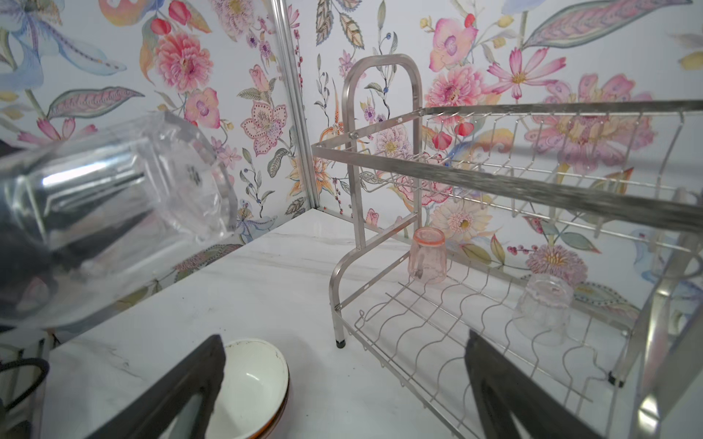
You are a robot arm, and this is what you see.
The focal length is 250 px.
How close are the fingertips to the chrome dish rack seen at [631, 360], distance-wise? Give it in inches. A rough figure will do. 17 in, roughly.
